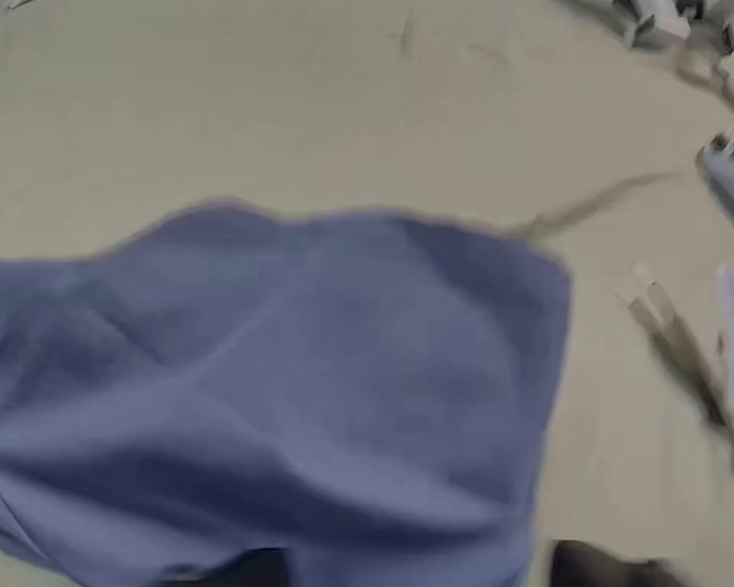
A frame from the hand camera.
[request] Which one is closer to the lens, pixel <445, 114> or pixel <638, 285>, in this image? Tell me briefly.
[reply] Weighing pixel <445, 114> against pixel <638, 285> for camera distance, the nearer is pixel <638, 285>.
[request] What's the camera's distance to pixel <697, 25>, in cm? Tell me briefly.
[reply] In camera coordinates, pixel <697, 25> has a depth of 54.1 cm.
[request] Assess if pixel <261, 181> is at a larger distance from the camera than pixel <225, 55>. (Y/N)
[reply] N
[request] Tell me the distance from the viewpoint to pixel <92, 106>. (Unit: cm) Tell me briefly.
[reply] The range from the camera to pixel <92, 106> is 28.5 cm.
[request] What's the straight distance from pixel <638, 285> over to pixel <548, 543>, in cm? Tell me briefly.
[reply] The distance from pixel <638, 285> to pixel <548, 543> is 14.7 cm.
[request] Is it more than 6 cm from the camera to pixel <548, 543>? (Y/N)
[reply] Y
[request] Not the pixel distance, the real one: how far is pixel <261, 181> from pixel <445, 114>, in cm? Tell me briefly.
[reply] The distance of pixel <261, 181> from pixel <445, 114> is about 13.1 cm.
